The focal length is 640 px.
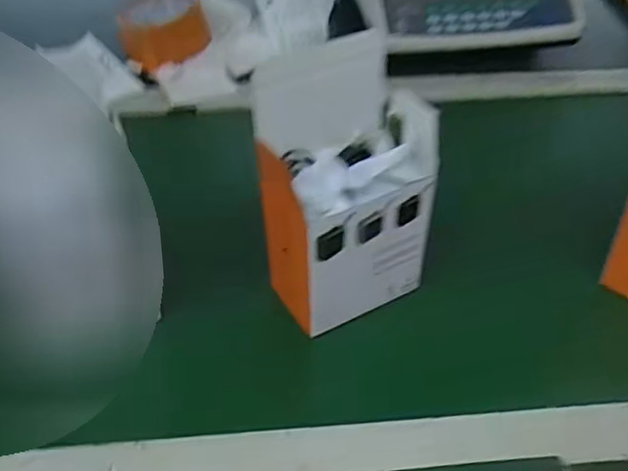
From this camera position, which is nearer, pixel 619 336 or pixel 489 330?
pixel 619 336

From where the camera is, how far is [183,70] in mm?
726

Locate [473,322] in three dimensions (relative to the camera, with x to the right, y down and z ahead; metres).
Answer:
(0.215, 0.118, 0.865)

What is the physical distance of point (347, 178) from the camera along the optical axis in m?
0.42

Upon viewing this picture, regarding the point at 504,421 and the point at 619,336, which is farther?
the point at 619,336

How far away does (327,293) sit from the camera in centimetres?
44.6

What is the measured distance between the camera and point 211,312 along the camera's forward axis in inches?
33.25

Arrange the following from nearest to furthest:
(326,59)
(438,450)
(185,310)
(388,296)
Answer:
(438,450)
(388,296)
(326,59)
(185,310)

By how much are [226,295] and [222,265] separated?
0.04 meters

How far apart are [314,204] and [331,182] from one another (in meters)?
0.02

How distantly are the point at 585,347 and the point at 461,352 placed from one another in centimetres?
16.0

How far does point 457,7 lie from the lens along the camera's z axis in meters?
0.73

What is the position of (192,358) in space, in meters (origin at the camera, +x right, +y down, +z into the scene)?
(-0.157, 0.159, 0.832)

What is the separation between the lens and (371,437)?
40.5 cm

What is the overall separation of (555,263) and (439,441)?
18.74 inches

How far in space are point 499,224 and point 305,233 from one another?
0.50 metres

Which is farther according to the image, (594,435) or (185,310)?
(185,310)

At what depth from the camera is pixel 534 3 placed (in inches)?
28.87

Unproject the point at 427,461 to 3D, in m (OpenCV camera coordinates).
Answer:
(0.069, 0.137, 0.392)

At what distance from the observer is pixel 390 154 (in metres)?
0.42

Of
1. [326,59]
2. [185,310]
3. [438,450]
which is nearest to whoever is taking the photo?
[438,450]

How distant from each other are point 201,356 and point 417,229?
46.8 cm

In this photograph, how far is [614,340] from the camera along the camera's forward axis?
0.77 m
